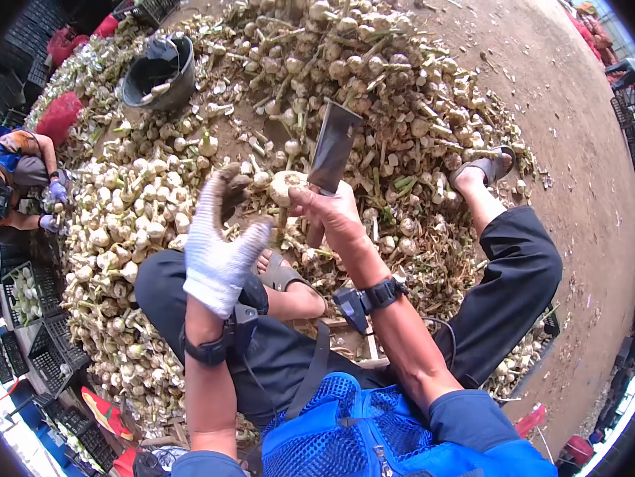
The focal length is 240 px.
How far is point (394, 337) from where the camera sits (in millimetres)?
333

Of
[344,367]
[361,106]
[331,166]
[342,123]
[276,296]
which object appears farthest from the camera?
[361,106]

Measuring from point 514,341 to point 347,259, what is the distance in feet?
1.04

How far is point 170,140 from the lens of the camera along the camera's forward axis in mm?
700

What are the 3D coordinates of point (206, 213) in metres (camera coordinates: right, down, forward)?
(-0.111, -0.025, 0.225)

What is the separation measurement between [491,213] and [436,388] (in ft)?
1.32

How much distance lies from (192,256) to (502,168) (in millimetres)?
832

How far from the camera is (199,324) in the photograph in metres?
0.22

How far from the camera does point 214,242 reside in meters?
0.22

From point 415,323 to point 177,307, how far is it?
1.085 ft

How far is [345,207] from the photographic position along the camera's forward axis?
350 millimetres

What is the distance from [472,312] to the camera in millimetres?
336

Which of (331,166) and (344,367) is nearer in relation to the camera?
(331,166)

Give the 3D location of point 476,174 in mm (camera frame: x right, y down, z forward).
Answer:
(473, -191, 594)

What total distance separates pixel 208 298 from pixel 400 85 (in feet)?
1.97

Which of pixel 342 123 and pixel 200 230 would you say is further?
pixel 342 123

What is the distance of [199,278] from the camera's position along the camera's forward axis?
0.713 ft

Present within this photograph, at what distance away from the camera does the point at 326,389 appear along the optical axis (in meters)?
0.32

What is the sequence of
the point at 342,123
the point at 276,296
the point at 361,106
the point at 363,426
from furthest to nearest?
the point at 361,106, the point at 276,296, the point at 342,123, the point at 363,426

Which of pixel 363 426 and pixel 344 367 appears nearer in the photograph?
pixel 363 426

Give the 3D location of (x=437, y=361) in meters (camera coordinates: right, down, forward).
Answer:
(0.182, 0.188, 0.303)

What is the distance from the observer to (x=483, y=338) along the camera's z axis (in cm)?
30.6

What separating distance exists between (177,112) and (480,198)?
1.02 meters
